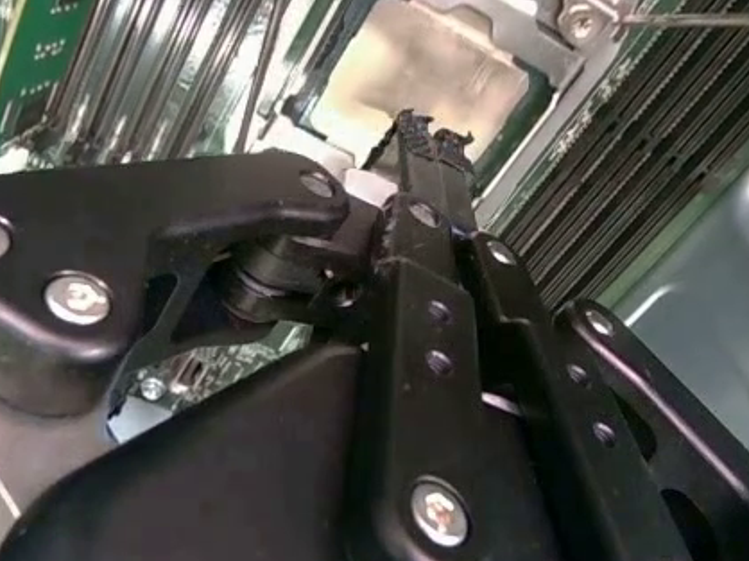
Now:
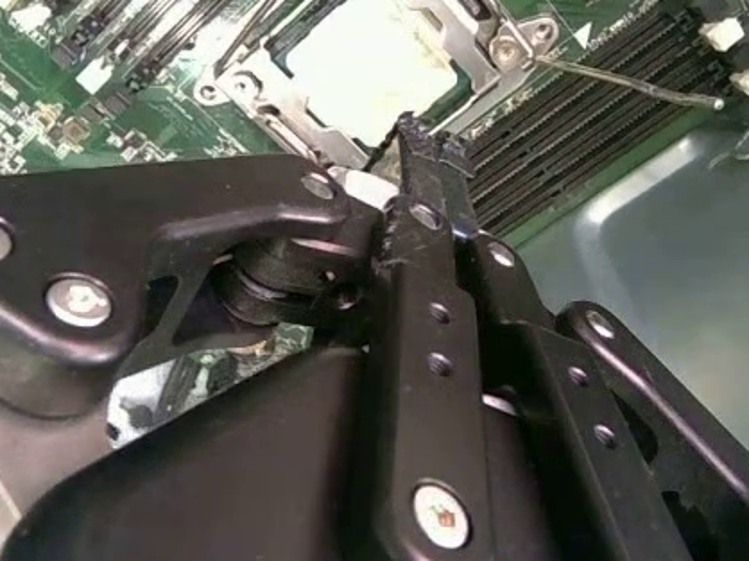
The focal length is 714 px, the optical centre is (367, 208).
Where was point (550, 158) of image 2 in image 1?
[681, 137]
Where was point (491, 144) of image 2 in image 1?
[598, 142]
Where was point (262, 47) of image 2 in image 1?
[280, 114]
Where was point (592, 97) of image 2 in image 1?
[715, 45]
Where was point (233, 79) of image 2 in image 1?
hidden
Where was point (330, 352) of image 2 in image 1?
on the gripper
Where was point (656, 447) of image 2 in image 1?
on the gripper
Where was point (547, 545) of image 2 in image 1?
on the gripper
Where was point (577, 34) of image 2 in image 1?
out of view
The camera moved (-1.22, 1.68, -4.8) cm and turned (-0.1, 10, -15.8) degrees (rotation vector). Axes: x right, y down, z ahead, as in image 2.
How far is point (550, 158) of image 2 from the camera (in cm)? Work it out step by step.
In image 1: (681, 137)
Lens distortion: small
Without the rotation = (681, 137) rotated by (0.1, -10, 15.8) degrees = (550, 207)
Parallax in y = 207 - 158 = 49 px
Pixels from centre = 207 - 208 = -1 px
Depth = (focal length · move down - pixels from centre · move ahead) / parallax = (714 · 1.68 - (-1) · (-4.8)) / 49 = (1199.52 - 4.8) / 49 = 1194.72 / 49 = 24.4 cm
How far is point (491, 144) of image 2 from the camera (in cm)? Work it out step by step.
In image 1: (598, 142)
Lens distortion: small
Without the rotation = (598, 142) rotated by (0.1, -10, 15.8) degrees = (477, 190)
Parallax in y = 190 - 144 = 46 px
Pixels from centre = 190 - 208 = -18 px
Depth = (focal length · move down - pixels from centre · move ahead) / parallax = (714 · 1.68 - (-18) · (-4.8)) / 46 = (1199.52 - 86.4) / 46 = 1113.12 / 46 = 24.2 cm
